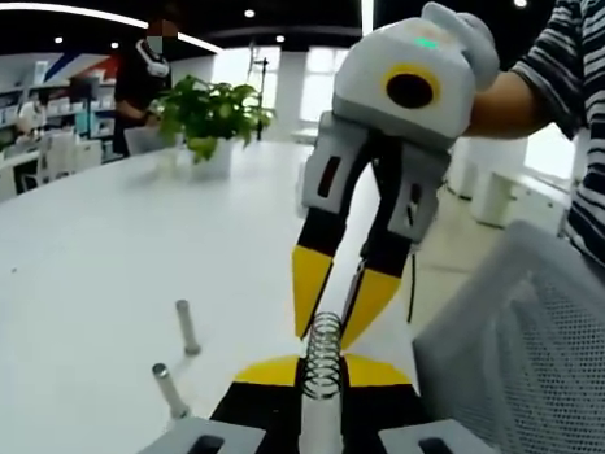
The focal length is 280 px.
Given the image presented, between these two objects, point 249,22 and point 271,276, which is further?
point 249,22

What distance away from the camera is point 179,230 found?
467 millimetres

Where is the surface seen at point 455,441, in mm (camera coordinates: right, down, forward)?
(34, 51, 42)

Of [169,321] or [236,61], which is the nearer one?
[169,321]

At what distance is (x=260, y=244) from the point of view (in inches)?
17.47

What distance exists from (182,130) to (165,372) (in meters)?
0.772

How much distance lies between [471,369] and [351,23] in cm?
477.0

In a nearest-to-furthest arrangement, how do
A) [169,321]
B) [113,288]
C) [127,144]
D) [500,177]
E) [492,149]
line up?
[169,321]
[113,288]
[127,144]
[500,177]
[492,149]

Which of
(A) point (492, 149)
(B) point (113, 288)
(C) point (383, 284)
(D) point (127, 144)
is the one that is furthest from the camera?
(A) point (492, 149)

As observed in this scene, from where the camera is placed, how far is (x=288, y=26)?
3690 millimetres

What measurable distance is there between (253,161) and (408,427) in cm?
117.6

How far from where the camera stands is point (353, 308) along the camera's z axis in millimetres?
134

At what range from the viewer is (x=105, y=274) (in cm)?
31.2

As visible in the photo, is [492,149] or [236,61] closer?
[492,149]

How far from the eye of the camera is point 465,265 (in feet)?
6.697

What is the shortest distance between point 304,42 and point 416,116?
16.906 ft

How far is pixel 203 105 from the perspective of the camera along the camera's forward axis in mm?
728

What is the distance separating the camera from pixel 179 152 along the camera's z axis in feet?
2.690

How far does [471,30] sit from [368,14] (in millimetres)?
4341

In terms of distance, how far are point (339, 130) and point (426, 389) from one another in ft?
0.793

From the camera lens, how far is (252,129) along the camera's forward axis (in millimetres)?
815

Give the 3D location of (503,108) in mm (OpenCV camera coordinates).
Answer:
(222, -136, 227)

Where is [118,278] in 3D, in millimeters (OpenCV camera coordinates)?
(-252, 68, 311)
